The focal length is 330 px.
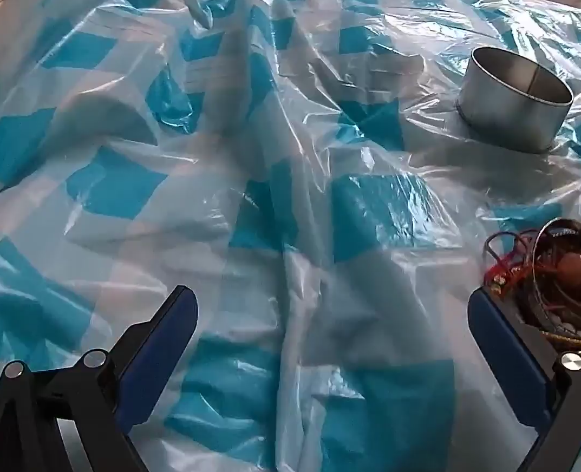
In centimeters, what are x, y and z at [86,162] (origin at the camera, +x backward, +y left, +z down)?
(-18.7, 13.6, -4.4)

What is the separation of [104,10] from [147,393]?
1.013 feet

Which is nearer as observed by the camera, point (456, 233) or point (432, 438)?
point (432, 438)

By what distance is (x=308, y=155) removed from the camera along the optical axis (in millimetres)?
191

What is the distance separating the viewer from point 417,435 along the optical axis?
110 millimetres

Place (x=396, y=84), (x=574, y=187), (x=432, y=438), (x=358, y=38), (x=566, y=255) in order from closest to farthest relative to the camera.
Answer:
(x=432, y=438) → (x=566, y=255) → (x=574, y=187) → (x=396, y=84) → (x=358, y=38)

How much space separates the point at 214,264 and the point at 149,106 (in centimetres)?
14.4

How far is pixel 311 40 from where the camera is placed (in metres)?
0.29

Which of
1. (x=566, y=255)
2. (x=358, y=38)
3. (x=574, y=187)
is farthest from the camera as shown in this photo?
(x=358, y=38)

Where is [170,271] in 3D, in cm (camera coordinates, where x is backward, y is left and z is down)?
(-16.2, 6.1, 1.9)

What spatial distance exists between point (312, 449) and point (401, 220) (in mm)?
119

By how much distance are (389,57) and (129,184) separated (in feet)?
0.81

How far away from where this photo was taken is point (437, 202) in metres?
0.18

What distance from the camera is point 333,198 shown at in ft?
0.58

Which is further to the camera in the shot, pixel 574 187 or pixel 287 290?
pixel 574 187

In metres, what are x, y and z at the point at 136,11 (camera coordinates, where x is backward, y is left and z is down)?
(-0.244, 0.159, -0.209)

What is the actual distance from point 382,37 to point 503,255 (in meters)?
0.27

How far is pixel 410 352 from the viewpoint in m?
0.12

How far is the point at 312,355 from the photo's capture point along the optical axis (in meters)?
0.14

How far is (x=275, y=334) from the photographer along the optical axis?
146mm

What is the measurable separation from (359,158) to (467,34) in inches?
13.23

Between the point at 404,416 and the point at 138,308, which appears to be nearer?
the point at 404,416

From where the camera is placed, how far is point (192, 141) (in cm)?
24.3
